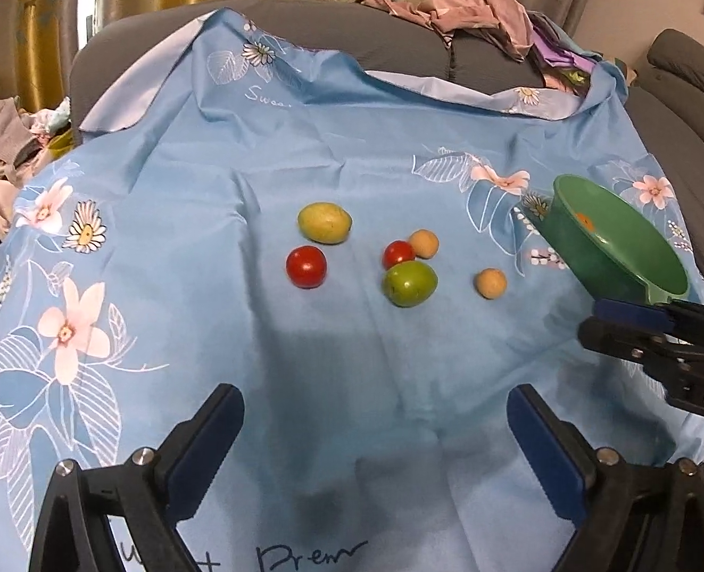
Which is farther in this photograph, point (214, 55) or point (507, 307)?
point (214, 55)

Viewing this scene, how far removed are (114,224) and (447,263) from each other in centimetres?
32.1

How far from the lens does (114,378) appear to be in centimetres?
17.3

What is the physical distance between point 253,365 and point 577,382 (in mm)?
231

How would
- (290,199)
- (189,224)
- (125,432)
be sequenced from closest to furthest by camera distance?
(125,432) < (189,224) < (290,199)

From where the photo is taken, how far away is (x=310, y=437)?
0.561 ft

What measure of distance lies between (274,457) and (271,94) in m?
0.550

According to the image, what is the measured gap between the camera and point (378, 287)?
0.261m

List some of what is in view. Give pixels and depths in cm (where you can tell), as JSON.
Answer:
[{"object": "blue cloth", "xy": [325, 134]}, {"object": "loose fruits", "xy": [409, 283], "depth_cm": 23.3}]

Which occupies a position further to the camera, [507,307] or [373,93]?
[373,93]

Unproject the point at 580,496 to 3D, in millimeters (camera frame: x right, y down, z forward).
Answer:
(52, 49, 50)

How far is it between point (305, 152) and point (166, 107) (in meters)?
0.294

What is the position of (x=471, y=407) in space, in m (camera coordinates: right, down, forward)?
(0.078, 0.080, 0.193)

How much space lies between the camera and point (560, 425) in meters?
0.073

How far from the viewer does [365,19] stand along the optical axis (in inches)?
18.85

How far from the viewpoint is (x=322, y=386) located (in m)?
0.199

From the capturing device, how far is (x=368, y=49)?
49.7cm

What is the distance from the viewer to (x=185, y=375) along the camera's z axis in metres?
0.187
